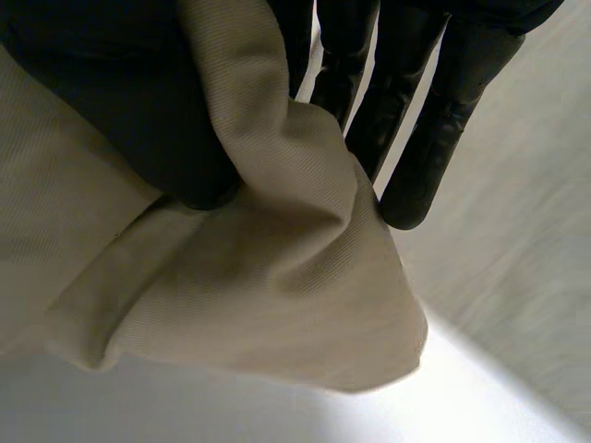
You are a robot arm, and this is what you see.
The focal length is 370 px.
### Can you measure point [470, 370] to point [412, 394]? Use centimeters. A rough figure will do.
Around 16 centimetres.

### Estimate depth: point [412, 394]. Use centimeters. A rough figure will do.
Around 35 centimetres.

### Where along the depth axis is point [569, 413], counting from the camera? Use centimeters. A rough figure will do.
Around 44 centimetres.

